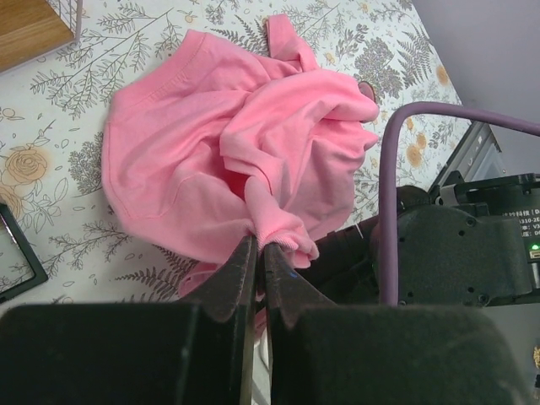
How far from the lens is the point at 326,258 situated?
23.8 cm

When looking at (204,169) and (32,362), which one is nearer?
(32,362)

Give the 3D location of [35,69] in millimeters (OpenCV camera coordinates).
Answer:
(-191, -114, 275)

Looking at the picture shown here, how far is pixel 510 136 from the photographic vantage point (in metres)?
0.702

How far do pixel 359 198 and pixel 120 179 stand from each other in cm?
31.8

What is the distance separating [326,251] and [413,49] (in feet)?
1.742

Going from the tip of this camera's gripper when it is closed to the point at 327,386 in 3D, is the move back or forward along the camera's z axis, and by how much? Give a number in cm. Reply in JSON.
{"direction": "back", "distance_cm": 11.4}

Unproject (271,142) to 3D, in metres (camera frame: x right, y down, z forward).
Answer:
(0.007, -0.057, 0.298)

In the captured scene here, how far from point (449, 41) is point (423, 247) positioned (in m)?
0.678

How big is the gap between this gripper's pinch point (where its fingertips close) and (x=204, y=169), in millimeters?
179

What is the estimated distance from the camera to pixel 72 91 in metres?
0.288

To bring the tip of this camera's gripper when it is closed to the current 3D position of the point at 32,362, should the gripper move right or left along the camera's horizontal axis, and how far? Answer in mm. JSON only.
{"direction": "left", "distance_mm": 20}

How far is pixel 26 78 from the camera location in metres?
0.270

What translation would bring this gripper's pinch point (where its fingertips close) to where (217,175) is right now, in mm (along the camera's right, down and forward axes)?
(-42, -46, 164)

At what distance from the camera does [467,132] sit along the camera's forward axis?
2.201 ft

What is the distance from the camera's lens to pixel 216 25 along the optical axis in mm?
376

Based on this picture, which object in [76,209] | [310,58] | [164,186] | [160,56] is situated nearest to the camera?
[76,209]

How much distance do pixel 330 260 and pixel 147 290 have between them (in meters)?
0.170

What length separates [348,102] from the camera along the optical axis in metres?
0.346

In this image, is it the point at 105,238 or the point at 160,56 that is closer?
the point at 105,238

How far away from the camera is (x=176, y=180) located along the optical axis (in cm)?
30.3

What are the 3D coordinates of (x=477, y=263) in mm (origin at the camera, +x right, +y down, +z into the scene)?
(97, 26, 149)

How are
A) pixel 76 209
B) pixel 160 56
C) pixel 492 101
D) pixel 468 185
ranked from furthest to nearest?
pixel 492 101 → pixel 160 56 → pixel 76 209 → pixel 468 185

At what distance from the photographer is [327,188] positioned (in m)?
0.360

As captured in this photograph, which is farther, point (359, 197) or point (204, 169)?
point (359, 197)

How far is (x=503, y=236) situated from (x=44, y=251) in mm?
306

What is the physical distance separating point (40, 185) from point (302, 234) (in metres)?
0.231
